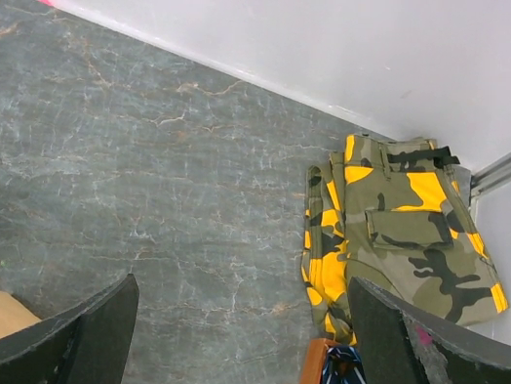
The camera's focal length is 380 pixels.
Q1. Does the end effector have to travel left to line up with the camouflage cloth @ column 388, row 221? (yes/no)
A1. No.

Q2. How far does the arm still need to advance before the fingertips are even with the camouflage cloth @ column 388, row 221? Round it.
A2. Still 11in.

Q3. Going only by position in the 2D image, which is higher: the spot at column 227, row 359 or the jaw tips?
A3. The jaw tips are higher in the 2D image.

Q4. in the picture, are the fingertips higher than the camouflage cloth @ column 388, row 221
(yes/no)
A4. No.

